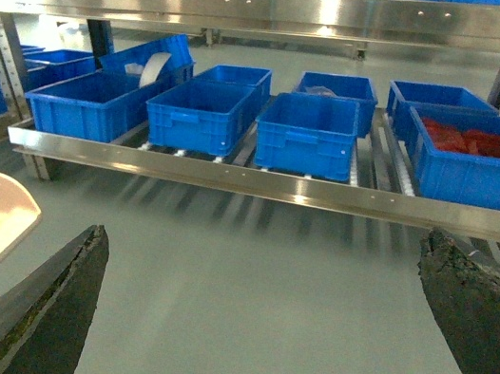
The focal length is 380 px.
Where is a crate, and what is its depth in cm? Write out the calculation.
Position in the image: (306, 132)
Edge pixels: (258, 124), (355, 142)
Span in pixels = √((355 − 258)² + (142 − 124)²) = 99 px
True span ≈ 30.7 cm
Distance = focal length × true span ÷ span in pixels = 380 × 30.7 ÷ 99 = 117.8 cm
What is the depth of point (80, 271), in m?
0.08
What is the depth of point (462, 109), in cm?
145.1
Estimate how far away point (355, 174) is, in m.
1.28
